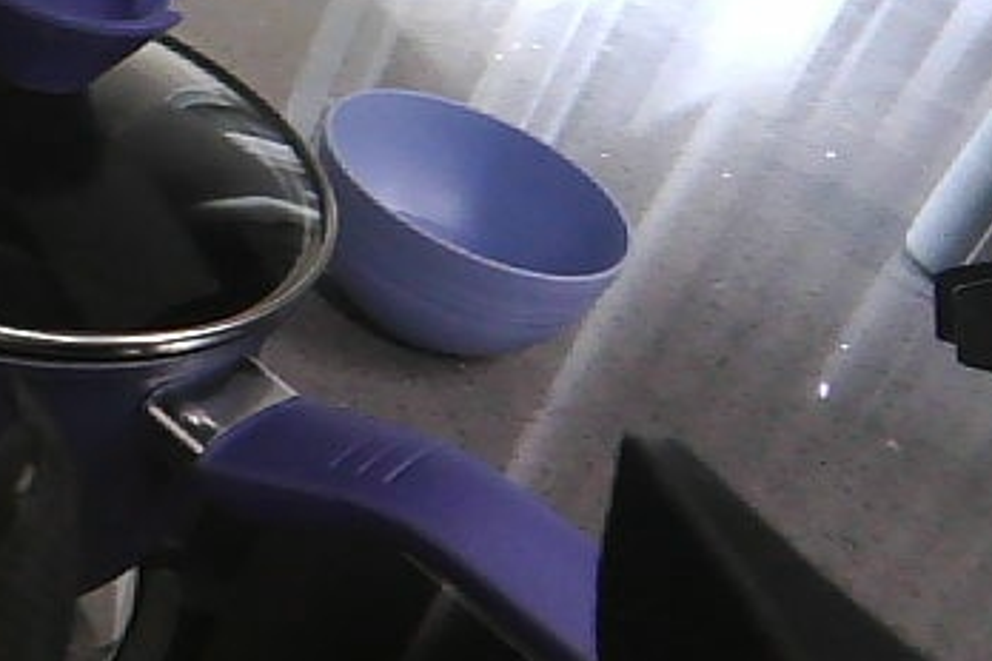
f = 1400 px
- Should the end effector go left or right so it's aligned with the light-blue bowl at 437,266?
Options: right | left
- right
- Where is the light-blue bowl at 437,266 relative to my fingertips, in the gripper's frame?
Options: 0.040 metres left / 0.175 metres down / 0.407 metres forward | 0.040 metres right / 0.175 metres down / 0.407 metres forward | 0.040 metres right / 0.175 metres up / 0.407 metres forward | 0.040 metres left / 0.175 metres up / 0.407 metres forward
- 0.040 metres right / 0.175 metres down / 0.407 metres forward
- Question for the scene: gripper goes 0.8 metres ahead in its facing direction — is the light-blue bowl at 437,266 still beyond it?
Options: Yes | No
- No
